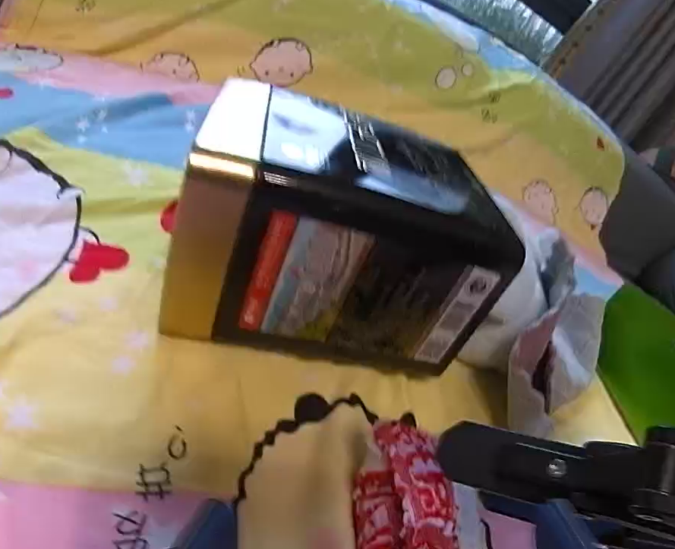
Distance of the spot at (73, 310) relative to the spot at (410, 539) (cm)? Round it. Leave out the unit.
17

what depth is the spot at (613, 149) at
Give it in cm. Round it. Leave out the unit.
70

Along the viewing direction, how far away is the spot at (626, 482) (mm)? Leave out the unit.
78

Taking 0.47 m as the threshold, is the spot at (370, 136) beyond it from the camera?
no

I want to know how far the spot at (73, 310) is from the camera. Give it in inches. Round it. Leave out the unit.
7

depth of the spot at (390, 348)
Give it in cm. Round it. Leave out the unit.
22

